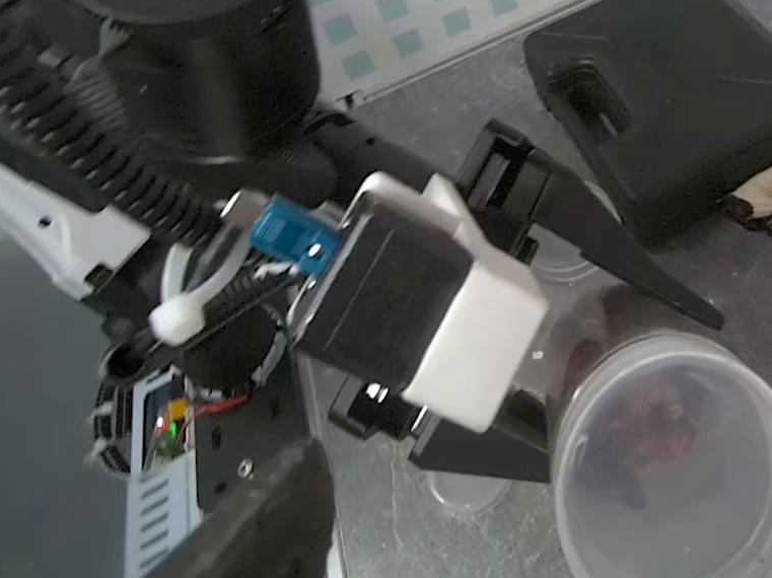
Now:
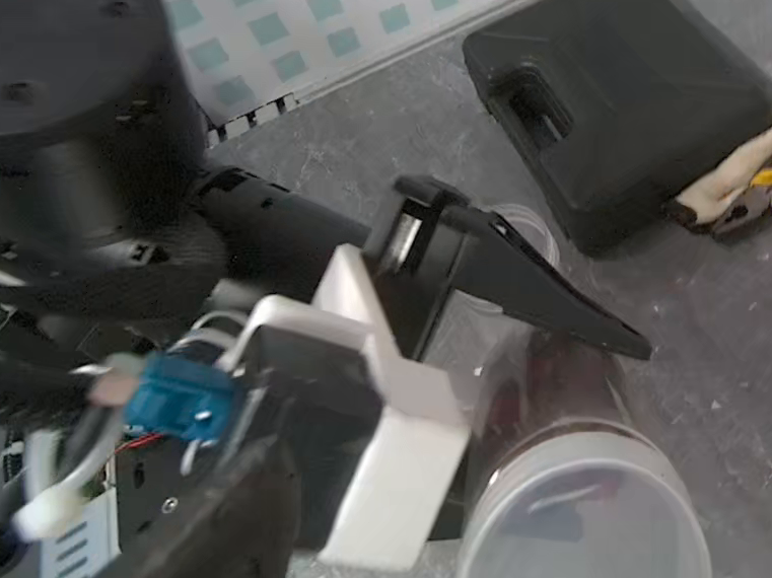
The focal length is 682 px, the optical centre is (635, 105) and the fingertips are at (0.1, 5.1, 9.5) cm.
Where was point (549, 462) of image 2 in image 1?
[640, 356]
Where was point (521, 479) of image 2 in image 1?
[613, 374]
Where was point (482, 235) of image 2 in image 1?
[565, 176]
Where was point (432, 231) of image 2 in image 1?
[520, 168]
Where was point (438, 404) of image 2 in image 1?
[523, 279]
